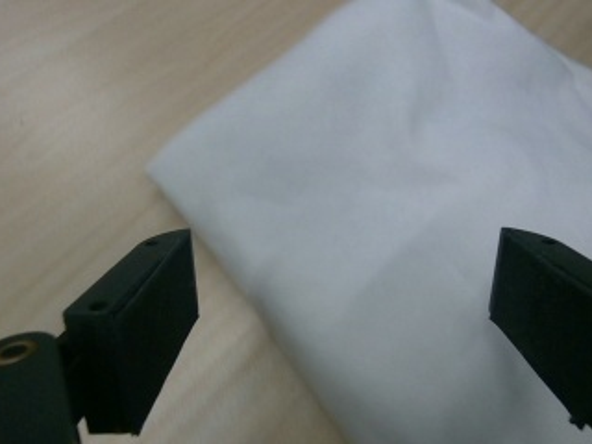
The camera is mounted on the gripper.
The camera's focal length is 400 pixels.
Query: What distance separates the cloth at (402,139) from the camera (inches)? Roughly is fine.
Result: Somewhere near 5 in.
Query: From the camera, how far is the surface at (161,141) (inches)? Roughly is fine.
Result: The camera is 7 in from the surface at (161,141).
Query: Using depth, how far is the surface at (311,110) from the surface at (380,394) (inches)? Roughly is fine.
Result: approx 4 in
